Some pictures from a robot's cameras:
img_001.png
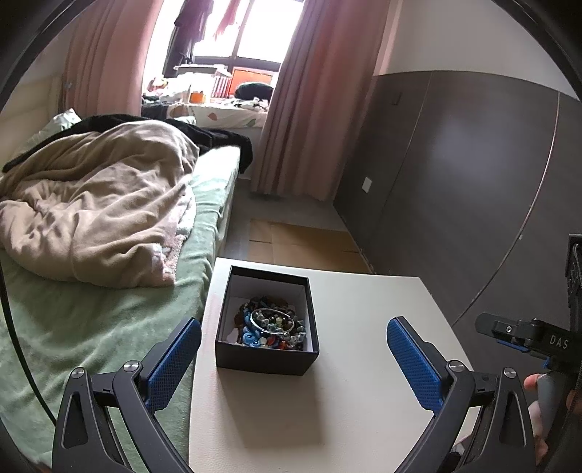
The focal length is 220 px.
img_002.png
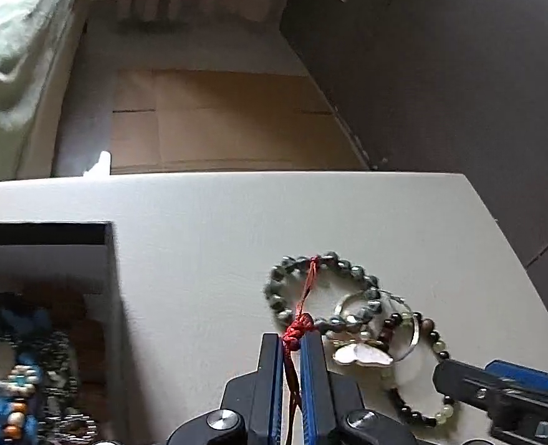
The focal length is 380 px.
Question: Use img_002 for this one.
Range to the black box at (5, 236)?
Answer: 136 mm

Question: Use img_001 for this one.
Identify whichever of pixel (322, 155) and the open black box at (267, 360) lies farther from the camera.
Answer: Pixel (322, 155)

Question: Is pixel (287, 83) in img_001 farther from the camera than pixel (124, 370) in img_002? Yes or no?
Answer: Yes

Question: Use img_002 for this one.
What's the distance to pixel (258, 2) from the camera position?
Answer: 1365 mm

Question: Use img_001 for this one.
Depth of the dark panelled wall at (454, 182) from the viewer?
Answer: 680 mm

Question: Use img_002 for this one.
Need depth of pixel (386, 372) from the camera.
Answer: 195 mm

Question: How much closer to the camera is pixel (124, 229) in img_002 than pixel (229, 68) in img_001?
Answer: 1494 mm

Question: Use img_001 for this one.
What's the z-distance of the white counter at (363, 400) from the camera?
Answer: 220 mm

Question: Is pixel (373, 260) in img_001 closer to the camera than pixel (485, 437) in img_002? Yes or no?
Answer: No

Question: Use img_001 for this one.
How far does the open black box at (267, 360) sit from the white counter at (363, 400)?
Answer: 134 mm

